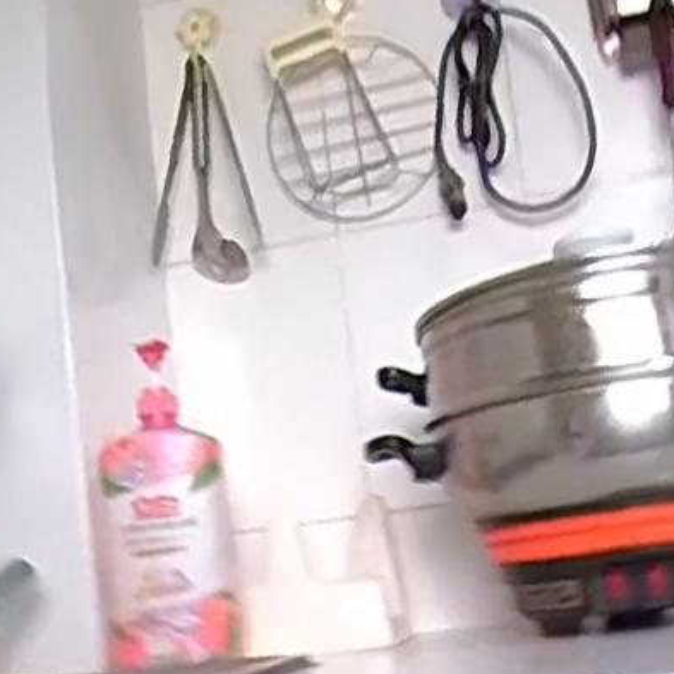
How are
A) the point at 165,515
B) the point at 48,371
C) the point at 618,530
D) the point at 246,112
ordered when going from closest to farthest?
the point at 618,530
the point at 165,515
the point at 48,371
the point at 246,112

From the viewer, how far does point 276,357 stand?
3.746 ft

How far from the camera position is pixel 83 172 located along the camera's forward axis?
1101 millimetres

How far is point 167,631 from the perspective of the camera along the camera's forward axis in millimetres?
934

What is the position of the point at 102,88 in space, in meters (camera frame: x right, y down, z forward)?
(-0.223, -0.235, 1.138)

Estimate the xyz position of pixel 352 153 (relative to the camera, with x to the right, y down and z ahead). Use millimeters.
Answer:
(16, -178, 1141)

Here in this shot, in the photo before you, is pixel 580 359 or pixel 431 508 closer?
pixel 580 359

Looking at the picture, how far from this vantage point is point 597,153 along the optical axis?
3.437ft

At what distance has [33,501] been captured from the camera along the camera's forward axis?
1023 mm

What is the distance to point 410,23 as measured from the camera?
1.110 meters

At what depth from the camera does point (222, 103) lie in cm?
116.6

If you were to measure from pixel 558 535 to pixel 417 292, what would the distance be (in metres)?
0.379

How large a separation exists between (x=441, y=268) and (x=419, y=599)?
0.324 meters

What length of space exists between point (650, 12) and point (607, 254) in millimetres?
325

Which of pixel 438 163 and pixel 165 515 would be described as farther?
pixel 438 163

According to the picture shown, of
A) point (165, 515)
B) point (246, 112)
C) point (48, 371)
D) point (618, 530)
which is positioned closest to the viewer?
point (618, 530)

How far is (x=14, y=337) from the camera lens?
1060 mm

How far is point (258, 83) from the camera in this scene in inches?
45.09

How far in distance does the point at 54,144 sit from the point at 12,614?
412 mm

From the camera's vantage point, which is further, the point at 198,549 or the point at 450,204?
the point at 450,204

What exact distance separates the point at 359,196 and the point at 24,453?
1.315ft

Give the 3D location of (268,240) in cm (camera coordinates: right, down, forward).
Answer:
(-6.7, -9.3, 114.8)

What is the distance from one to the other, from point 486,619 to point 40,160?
0.588 m
